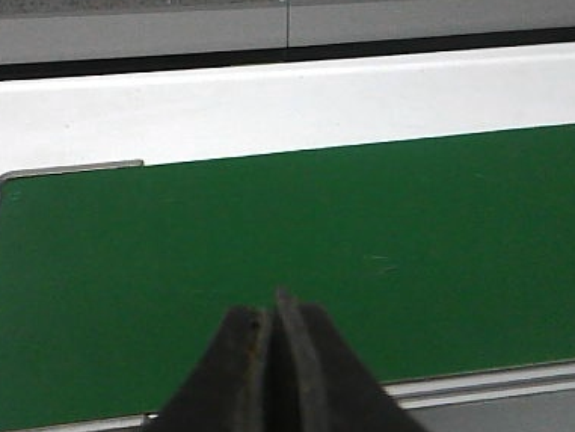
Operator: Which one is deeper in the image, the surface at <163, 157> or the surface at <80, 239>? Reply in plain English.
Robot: Ranking the surface at <80, 239> and the surface at <163, 157> by depth, the farther comes out as the surface at <163, 157>.
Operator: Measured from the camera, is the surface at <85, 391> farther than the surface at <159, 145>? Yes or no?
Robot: no
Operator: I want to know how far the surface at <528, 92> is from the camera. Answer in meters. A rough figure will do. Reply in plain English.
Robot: The distance from the camera to the surface at <528, 92> is 0.56 metres.
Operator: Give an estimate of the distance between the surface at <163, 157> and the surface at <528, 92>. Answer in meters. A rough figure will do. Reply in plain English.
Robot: The surface at <163, 157> and the surface at <528, 92> are 0.28 metres apart.
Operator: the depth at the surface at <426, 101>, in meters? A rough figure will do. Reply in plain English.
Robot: The surface at <426, 101> lies at roughly 0.56 metres from the camera.
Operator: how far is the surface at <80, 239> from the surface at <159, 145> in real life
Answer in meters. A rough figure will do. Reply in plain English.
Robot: The surface at <159, 145> and the surface at <80, 239> sit about 0.16 metres from each other.
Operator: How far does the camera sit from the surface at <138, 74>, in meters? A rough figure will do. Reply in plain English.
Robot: In this image, the depth of the surface at <138, 74> is roughly 0.58 metres.
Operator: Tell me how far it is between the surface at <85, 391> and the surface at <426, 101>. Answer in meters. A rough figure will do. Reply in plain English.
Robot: The distance of the surface at <85, 391> from the surface at <426, 101> is about 0.35 metres.
